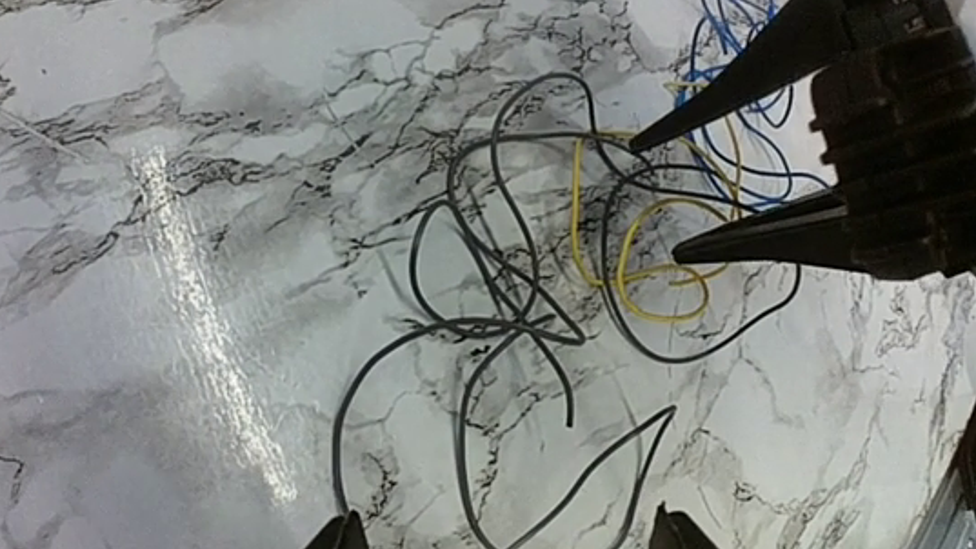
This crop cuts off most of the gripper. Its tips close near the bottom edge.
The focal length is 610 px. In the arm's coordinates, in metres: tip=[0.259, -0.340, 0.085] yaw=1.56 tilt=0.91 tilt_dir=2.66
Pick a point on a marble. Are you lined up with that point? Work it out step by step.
Marble: at (215, 33)
Spot straight below the gripper: (371, 504)
Error right in the picture ≈ -0.060 m
Error up in the picture ≈ 0.137 m
Picture right, in the arm's axes = (cos(yaw), sin(yaw)) = (cos(1.56), sin(1.56)) = (0.011, 1.000)
Picture up, in the arm's axes = (-sin(yaw), cos(yaw)) = (-1.000, 0.011)
Move = error right · picture right + error up · picture up = -0.060 · (0.011, 1.000) + 0.137 · (-1.000, 0.011) = (-0.138, -0.058) m
Goal = tip + move = (0.259, -0.340) + (-0.138, -0.058) = (0.121, -0.398) m
Distance to move = √((-0.138)² + (-0.058)²) = 0.150 m
Lined up (within 0.02 m)? 0.150 ≥ 0.02, so no
